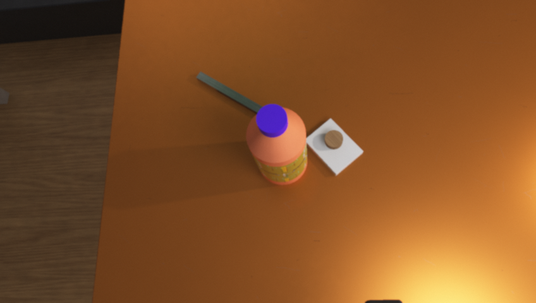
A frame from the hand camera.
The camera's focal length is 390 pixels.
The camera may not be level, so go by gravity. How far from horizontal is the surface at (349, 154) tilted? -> 0°
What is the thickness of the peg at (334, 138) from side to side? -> 2 cm
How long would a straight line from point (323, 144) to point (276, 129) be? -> 15 cm
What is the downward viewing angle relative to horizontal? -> 71°
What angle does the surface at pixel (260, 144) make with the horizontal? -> 57°
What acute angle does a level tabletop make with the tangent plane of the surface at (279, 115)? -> 0°
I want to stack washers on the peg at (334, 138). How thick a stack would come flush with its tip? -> 1 cm
